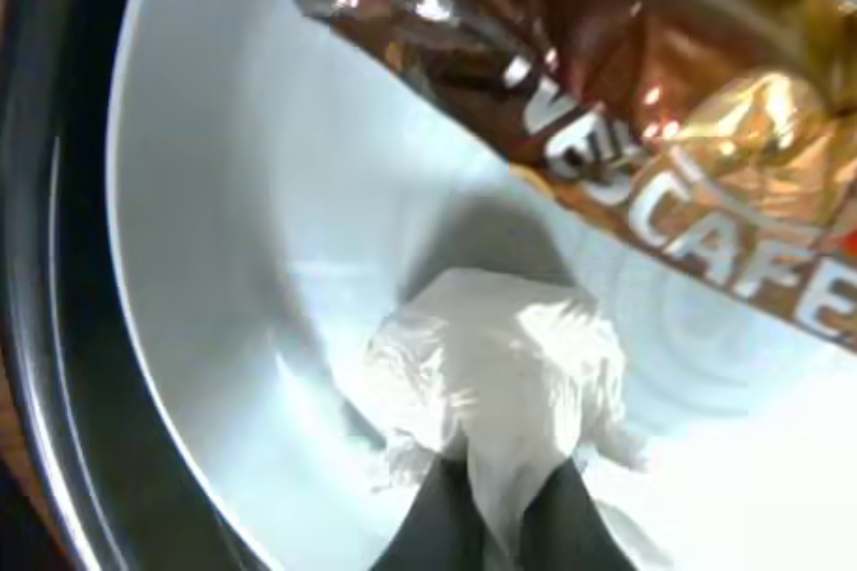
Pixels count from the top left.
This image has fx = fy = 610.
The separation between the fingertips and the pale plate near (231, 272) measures 5.7 centimetres.
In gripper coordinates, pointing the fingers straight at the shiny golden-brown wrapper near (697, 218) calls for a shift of 2.9 centimetres right and 3.4 centimetres up.
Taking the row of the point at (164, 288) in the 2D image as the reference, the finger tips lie below it.
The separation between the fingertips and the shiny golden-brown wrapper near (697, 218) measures 4.7 centimetres.
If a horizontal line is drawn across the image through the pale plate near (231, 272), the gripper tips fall below it.
